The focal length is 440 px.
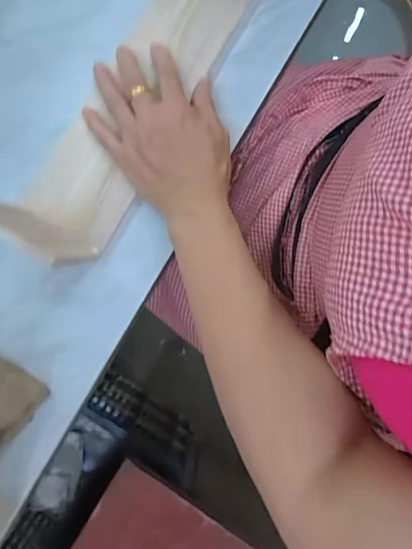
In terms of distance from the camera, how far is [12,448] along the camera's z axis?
1.368 feet

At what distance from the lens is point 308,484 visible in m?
0.254

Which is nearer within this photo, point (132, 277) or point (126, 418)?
point (132, 277)

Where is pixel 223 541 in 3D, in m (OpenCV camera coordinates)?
(0.026, 0.325, 0.673)

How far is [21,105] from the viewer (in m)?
0.405

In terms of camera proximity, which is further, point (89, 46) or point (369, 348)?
point (89, 46)

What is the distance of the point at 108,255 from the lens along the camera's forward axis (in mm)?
406

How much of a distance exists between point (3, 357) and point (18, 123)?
0.685 feet

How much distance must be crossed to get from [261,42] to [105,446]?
3.074 ft

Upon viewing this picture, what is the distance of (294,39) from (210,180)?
180mm

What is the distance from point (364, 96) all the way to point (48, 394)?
1.277 feet

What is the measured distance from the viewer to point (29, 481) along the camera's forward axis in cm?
41.6

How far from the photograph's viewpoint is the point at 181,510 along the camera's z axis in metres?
0.668

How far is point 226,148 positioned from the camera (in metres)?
0.364

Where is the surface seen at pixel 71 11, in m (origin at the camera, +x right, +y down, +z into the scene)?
(-0.134, -0.261, 0.397)

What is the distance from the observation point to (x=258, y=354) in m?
0.310

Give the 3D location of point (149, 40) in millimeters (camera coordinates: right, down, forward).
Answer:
(-55, -227, 390)

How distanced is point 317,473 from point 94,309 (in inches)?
9.10

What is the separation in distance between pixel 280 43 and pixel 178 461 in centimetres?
75.3

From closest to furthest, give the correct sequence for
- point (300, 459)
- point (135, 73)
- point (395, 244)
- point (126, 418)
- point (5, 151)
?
point (395, 244) < point (300, 459) < point (135, 73) < point (5, 151) < point (126, 418)

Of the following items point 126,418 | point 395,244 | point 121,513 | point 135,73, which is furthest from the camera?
point 126,418

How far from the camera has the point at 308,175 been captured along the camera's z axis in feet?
1.260

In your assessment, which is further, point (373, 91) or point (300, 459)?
point (373, 91)
